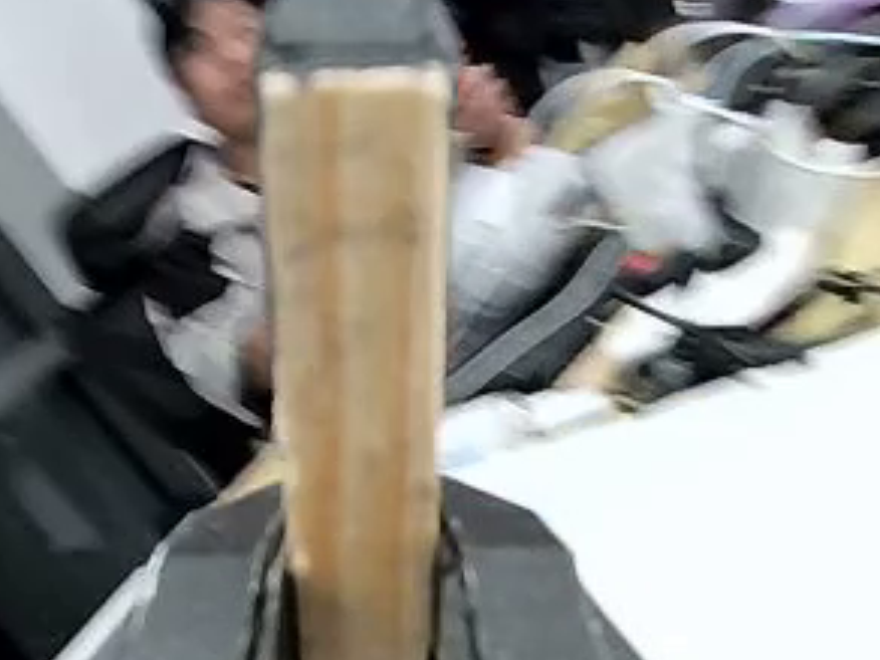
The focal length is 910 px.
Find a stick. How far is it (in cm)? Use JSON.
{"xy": [357, 134], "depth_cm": 6.7}
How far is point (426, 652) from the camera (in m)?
0.084
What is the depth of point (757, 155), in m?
0.492
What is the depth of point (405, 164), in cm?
6.8
